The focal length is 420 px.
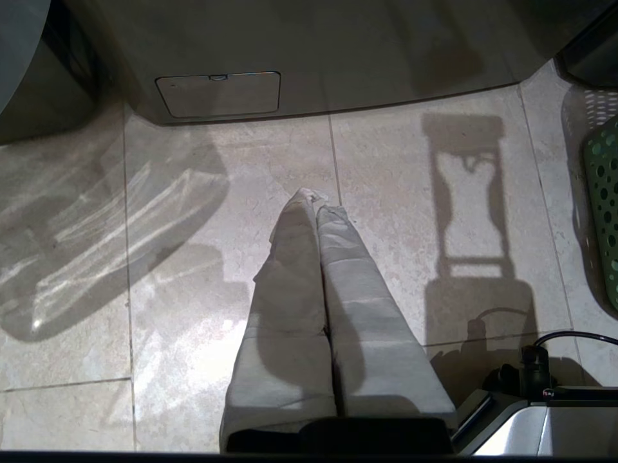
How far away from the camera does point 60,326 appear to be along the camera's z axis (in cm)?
58.0

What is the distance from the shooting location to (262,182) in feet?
2.154

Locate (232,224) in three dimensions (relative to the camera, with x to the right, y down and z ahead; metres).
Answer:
(-0.118, -0.012, 0.638)

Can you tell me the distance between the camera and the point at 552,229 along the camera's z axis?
0.689 meters

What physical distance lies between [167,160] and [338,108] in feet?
0.922

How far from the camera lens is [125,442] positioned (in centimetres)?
56.2

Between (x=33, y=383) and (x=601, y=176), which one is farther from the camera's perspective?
(x=601, y=176)

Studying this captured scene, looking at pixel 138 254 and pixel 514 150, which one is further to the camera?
pixel 514 150

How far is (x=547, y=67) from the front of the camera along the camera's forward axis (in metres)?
0.748

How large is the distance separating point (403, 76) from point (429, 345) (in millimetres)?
394

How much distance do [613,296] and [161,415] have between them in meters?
0.677

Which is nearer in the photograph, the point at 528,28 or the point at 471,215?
the point at 528,28

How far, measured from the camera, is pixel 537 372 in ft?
1.384

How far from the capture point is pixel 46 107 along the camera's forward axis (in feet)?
1.839

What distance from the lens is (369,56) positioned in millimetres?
542

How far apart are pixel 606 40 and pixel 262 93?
51.2cm

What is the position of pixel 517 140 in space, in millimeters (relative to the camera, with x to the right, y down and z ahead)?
(341, -150, 715)

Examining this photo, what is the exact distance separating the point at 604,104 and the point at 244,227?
63.8 cm

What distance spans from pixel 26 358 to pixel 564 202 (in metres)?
0.854

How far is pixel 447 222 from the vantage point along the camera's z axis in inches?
26.55

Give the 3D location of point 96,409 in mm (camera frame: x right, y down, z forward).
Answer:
(-298, 252, 564)
